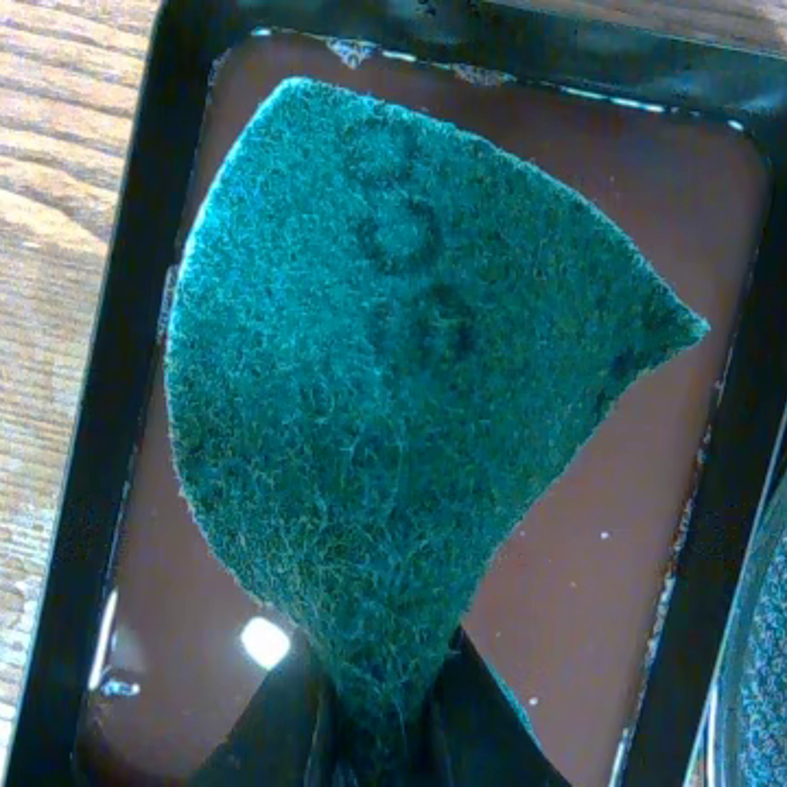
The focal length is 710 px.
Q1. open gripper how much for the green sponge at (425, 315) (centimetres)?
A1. 5 centimetres

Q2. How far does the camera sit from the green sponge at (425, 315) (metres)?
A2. 0.08 metres

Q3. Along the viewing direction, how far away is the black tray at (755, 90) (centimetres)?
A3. 19 centimetres

